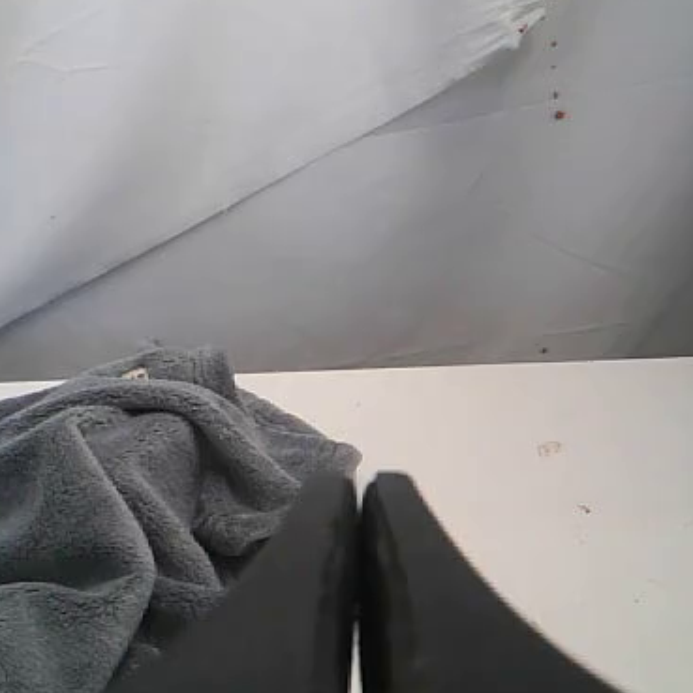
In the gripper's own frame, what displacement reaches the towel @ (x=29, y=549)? left by 140 millimeters; down by 164 millimeters; forward by 255 millimeters
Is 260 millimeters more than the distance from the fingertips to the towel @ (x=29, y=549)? nope
